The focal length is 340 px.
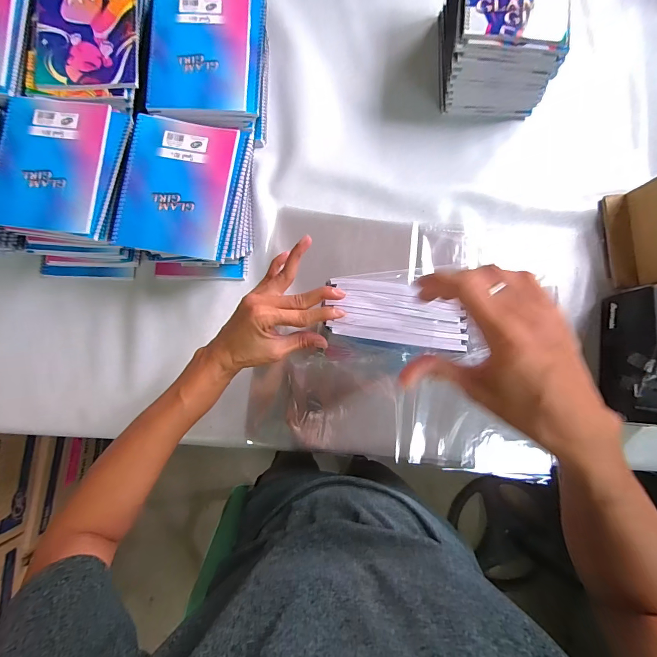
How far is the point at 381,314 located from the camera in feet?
1.209

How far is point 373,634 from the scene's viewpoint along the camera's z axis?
0.218 metres

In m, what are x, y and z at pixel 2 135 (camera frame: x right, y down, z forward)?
(-0.478, -0.282, 0.490)

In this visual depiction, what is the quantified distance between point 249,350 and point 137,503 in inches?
7.24

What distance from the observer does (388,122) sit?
62.8cm

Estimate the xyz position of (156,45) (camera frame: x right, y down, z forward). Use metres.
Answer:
(-0.261, -0.427, 0.523)

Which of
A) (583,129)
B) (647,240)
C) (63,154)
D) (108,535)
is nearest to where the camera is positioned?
(108,535)

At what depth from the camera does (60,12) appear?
0.524 m

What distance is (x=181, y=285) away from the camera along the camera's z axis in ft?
1.845

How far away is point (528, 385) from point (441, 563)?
187 millimetres

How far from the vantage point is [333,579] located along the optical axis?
256 millimetres

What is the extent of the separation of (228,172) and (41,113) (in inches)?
11.54

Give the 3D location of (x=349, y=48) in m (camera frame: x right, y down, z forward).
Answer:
(0.035, -0.507, 0.644)

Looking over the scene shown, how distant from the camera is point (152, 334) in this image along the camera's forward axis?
0.547 m

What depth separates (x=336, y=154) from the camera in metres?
0.620

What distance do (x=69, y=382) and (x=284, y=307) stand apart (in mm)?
438

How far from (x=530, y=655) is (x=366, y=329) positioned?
27.2 cm

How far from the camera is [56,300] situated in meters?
0.547

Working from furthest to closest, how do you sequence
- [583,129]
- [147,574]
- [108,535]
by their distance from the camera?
[147,574] > [583,129] > [108,535]

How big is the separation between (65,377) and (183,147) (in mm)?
408

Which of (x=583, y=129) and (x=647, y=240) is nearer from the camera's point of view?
(x=647, y=240)

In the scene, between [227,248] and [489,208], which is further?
[489,208]

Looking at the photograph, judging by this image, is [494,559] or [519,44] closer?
[519,44]
